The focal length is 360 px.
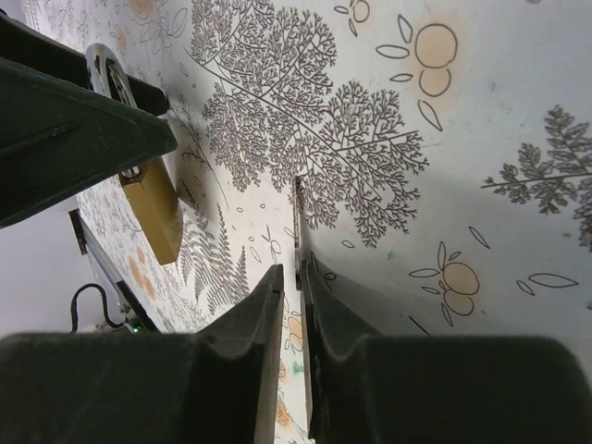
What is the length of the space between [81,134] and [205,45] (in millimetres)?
65

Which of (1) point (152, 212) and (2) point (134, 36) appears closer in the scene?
(1) point (152, 212)

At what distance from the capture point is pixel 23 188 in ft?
0.443

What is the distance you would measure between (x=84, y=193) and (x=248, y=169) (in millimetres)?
441

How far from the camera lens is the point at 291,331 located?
18.0cm

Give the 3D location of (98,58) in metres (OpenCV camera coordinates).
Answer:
(-0.082, -0.069, 0.148)

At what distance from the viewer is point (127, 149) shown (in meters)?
0.147

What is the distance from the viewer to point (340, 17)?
0.102 metres

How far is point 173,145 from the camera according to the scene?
157 millimetres

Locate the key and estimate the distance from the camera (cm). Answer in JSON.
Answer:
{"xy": [296, 227], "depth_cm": 14.8}

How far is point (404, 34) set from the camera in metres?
0.089

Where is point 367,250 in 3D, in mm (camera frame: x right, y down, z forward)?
(24, 8, 123)

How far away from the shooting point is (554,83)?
0.230 feet

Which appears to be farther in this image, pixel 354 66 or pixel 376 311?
pixel 376 311

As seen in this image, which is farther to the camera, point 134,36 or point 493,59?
point 134,36

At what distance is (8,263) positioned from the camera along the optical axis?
609mm

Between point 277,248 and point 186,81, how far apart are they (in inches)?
3.79

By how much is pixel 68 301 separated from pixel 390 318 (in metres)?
0.770
